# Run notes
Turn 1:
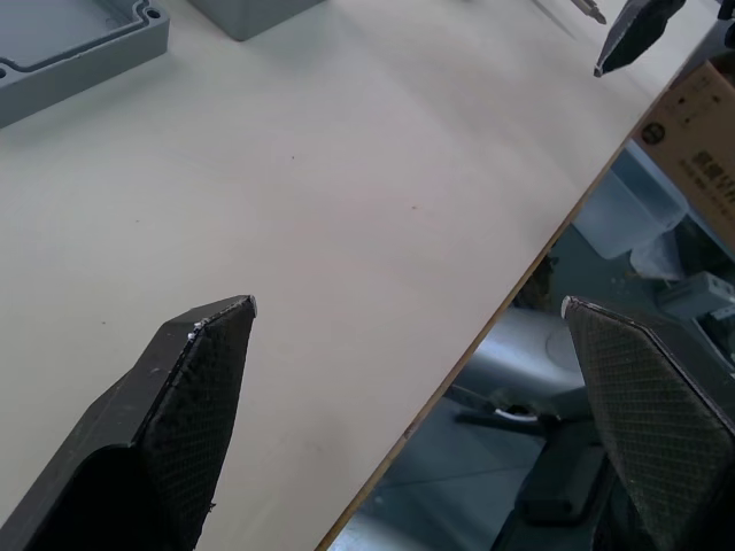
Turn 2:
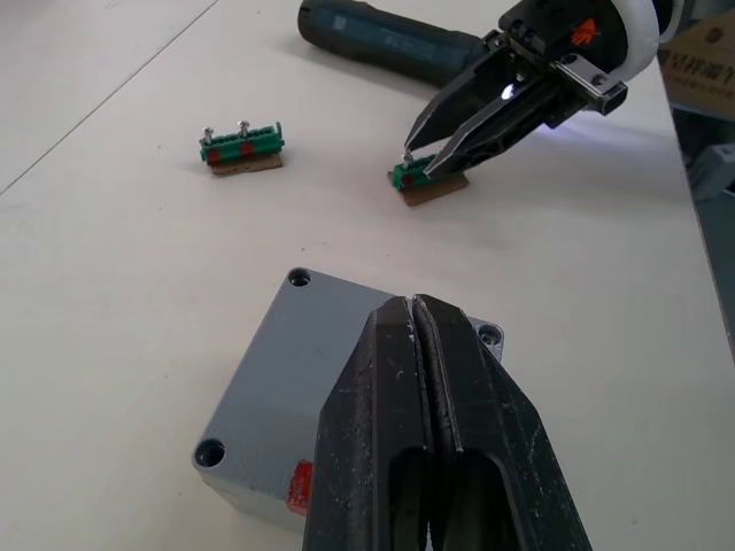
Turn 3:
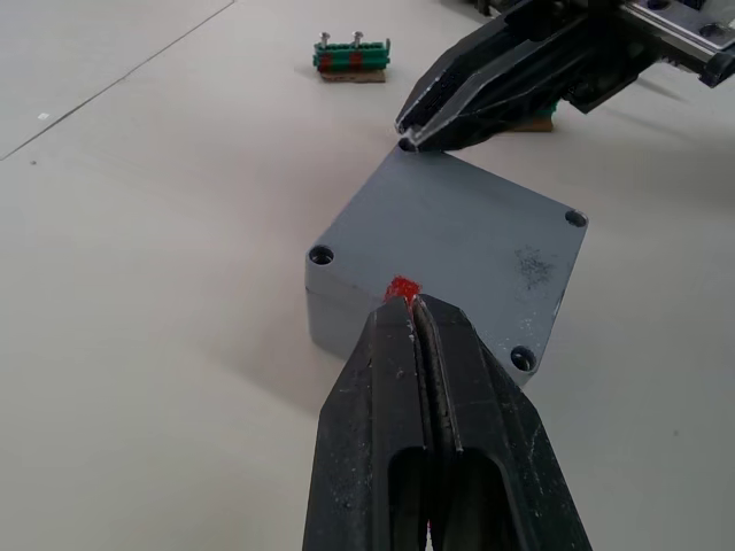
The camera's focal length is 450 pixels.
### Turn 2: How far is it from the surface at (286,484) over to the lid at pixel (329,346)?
About 41 mm

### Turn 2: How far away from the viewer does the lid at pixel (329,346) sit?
About 141 mm

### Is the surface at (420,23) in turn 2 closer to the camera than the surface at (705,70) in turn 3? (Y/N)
N

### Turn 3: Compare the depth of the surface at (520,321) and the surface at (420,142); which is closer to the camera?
The surface at (520,321)

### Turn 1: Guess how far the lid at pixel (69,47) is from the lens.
About 146 mm

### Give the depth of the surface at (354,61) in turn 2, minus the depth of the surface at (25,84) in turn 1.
208 mm

